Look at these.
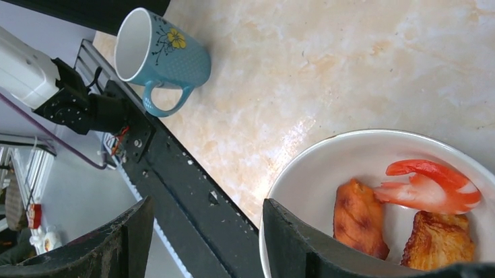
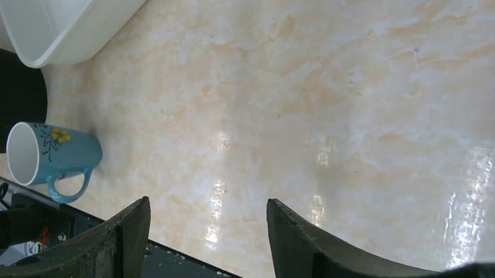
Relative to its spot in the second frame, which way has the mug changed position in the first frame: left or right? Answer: right
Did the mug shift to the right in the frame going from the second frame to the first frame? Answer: yes
